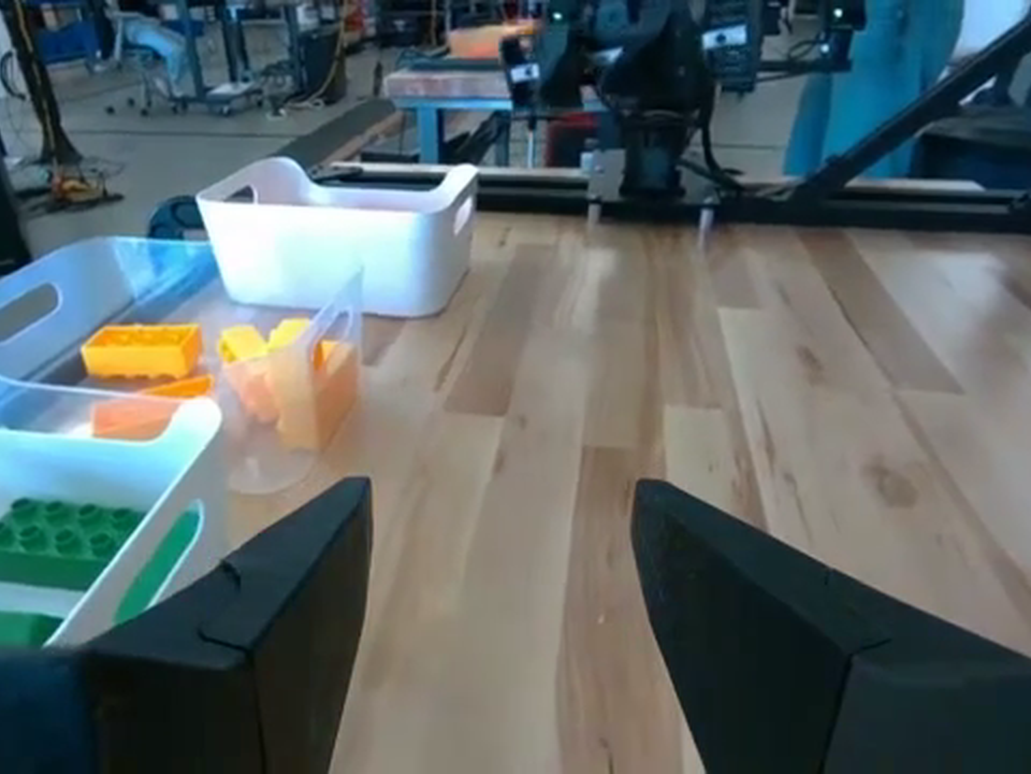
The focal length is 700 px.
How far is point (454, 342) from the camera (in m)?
0.49
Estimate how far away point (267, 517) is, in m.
0.34
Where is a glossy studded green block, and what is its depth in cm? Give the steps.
Location: (48, 547)
Edges: (52, 585), (61, 502)
Apparent span = √((61 − 52)² + (585 − 502)²) = 83 px
True span ≈ 3.5 cm
Depth = focal length × true span / apparent span = 700 × 3.5 / 83 = 29.5 cm
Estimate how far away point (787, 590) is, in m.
0.07
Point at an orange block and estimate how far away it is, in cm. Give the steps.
Location: (129, 351)
Edges: (82, 351), (200, 351)
Apparent span = 200 − 82 = 118 px
True span ≈ 7.1 cm
Depth = focal length × true span / apparent span = 700 × 7.1 / 118 = 42.1 cm
